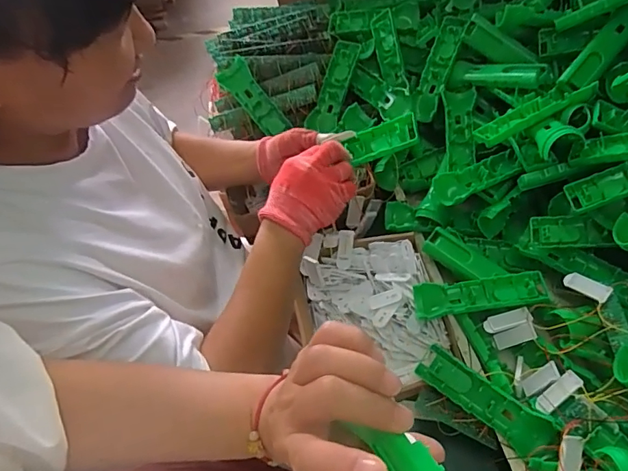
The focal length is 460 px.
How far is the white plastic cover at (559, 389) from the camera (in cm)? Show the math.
Edge pixels: (537, 410), (579, 377)
Real span ≈ 6.0 cm
Apparent span = √((579 − 537)² + (410 − 377)²) = 53 px
Distance = focal length × real span / apparent span = 460 × 6.0 / 53 = 52.1 cm
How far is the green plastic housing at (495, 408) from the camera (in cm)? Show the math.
Edge pixels: (431, 349), (556, 446)
Real span ≈ 17.9 cm
Apparent span = √((556 − 431)² + (446 − 349)²) = 158 px
Distance = focal length × real span / apparent span = 460 × 17.9 / 158 = 52.1 cm
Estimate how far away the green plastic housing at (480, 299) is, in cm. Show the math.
Edge pixels: (414, 303), (546, 288)
Real span ≈ 16.9 cm
Apparent span = √((546 − 414)² + (303 − 288)²) = 133 px
Distance = focal length × real span / apparent span = 460 × 16.9 / 133 = 58.5 cm
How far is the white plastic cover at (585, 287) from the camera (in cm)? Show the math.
Edge pixels: (565, 276), (609, 298)
Real span ≈ 6.0 cm
Apparent span = √((609 − 565)² + (298 − 276)²) = 49 px
Distance = focal length × real span / apparent span = 460 × 6.0 / 49 = 56.3 cm
